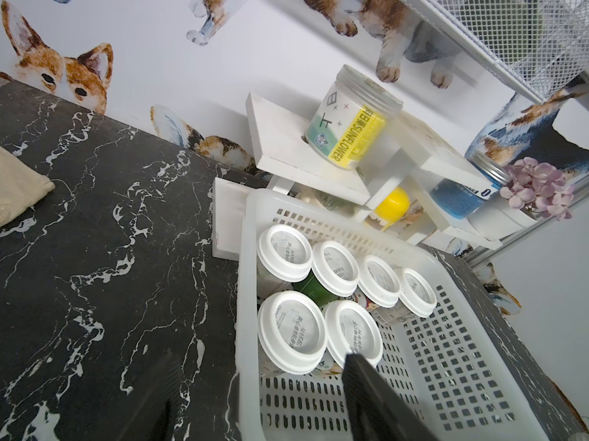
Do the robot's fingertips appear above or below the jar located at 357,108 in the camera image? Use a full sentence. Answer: In the camera image, the robot's fingertips are below the jar located at 357,108.
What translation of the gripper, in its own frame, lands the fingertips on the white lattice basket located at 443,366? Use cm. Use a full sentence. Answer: The TCP reaches the white lattice basket located at 443,366 after a tool-frame translation of 25.0 cm right, 24.0 cm down and 17.0 cm forward.
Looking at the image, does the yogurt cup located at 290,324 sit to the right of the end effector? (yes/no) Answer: Yes
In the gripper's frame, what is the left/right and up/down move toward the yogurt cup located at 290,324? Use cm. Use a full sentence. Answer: Aligning the claw with the yogurt cup located at 290,324 in the gripper's frame takes 2.5 cm right and 10.2 cm down.
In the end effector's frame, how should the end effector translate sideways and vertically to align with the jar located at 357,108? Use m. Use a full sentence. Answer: To line the gripper up with the jar located at 357,108 in its own frame, it should move 0.102 m right and 0.066 m up.
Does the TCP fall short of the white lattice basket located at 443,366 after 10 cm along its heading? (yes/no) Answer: Yes
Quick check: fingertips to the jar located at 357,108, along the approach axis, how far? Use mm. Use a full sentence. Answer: The approach-axis offset between the TCP and the jar located at 357,108 is 242 mm.
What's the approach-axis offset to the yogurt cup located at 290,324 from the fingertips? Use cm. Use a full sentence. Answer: The axial distance from the jaws to the yogurt cup located at 290,324 is 11.4 cm.
